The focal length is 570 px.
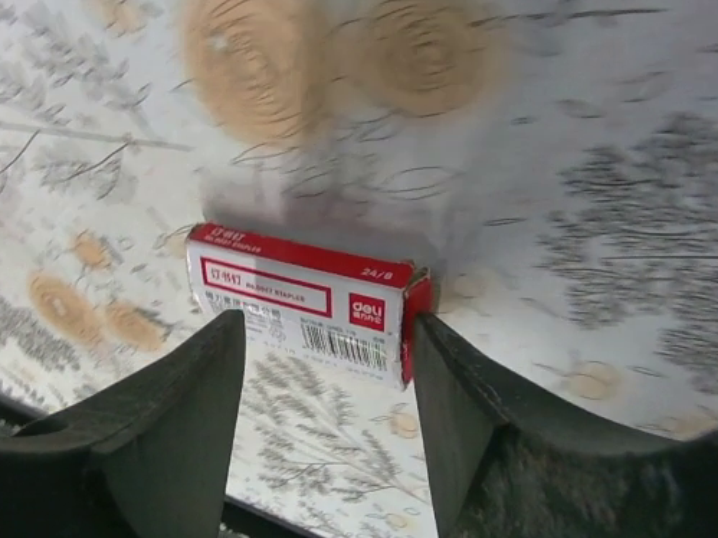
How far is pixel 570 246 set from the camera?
13.3 cm

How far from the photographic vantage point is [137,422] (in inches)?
2.92

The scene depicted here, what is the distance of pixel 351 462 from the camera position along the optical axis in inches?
9.03

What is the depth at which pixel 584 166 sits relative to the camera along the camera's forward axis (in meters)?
0.120

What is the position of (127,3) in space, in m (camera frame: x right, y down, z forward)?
(-0.059, -0.068, 0.138)

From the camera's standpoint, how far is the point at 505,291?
14.8 cm

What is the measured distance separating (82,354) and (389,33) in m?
0.225

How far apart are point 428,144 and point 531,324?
2.22 inches

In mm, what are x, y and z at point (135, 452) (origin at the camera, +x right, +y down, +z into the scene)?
(-28, 23, 69)

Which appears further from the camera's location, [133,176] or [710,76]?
[133,176]

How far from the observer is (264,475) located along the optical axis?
0.875ft

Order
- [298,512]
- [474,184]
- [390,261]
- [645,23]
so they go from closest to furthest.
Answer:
[645,23]
[474,184]
[390,261]
[298,512]

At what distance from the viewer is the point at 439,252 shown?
0.488 ft

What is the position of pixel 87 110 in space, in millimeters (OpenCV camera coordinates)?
(-83, -49, 167)

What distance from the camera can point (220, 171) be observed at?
0.528 feet

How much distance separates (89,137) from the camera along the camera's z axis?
0.174 m

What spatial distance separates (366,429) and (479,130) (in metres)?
0.127

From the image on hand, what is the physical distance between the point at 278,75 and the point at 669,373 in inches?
4.79

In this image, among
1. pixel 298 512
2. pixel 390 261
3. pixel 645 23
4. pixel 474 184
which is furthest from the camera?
pixel 298 512

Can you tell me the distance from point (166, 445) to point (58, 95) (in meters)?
0.135

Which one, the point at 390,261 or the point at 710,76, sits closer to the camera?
the point at 710,76

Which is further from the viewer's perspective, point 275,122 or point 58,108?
point 58,108

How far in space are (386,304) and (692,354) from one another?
7.4 cm
